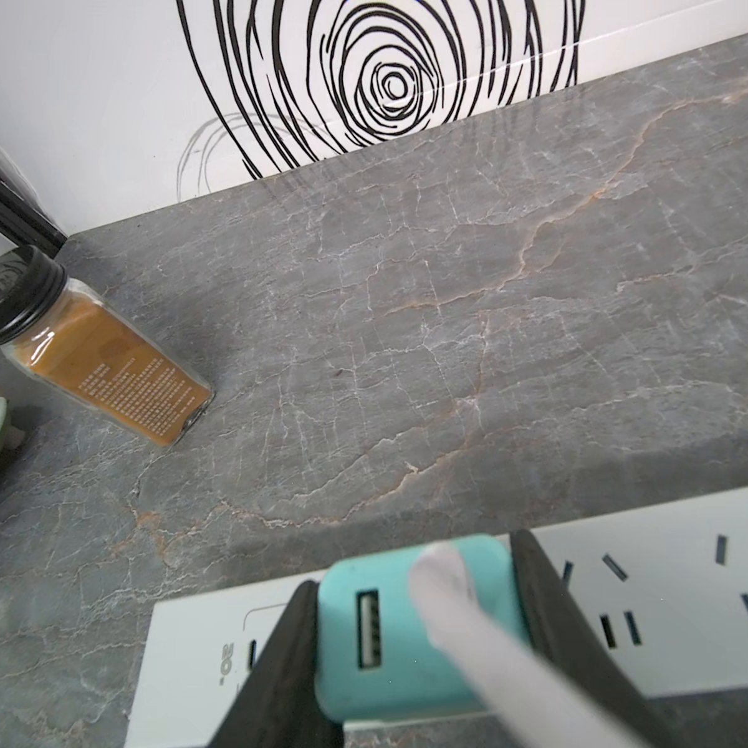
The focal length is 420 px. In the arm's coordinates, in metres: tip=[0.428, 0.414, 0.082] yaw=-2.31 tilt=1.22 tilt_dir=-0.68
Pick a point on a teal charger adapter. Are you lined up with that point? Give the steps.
Teal charger adapter: pixel (384, 646)
Spot straight below the gripper: (420, 612)
Error right in the image ≈ -0.003 m
Error up in the image ≈ -0.010 m
Image right, in the arm's axes = (cos(yaw), sin(yaw)) = (cos(-2.31), sin(-2.31)) = (-0.674, -0.739)
Image up, in the arm's axes = (-sin(yaw), cos(yaw)) = (0.739, -0.674)
Move = error right * image right + error up * image up = -0.003 * (-0.674, -0.739) + (-0.010) * (0.739, -0.674) = (-0.005, 0.009) m
Target = tip + move = (0.428, 0.414) + (-0.005, 0.009) = (0.423, 0.423) m
Length of the move = sqrt((-0.005)^2 + 0.009^2) = 0.010 m
Lined up (within 0.02 m)? 0.010 < 0.02, so yes
